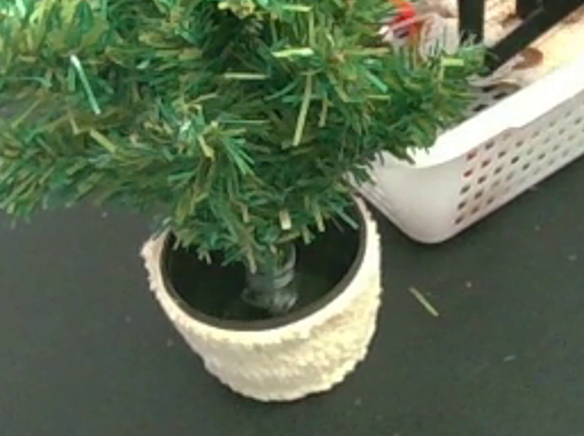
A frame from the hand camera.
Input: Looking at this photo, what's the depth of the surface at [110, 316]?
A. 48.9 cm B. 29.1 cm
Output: A.
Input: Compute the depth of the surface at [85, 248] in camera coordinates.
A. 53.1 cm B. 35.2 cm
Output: A.
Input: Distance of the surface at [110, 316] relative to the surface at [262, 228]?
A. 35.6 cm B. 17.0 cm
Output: B.
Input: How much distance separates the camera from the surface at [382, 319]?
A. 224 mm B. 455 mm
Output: B.
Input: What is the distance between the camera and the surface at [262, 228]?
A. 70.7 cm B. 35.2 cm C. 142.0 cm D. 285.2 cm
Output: B.
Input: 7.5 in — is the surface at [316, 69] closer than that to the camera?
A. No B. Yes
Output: A.
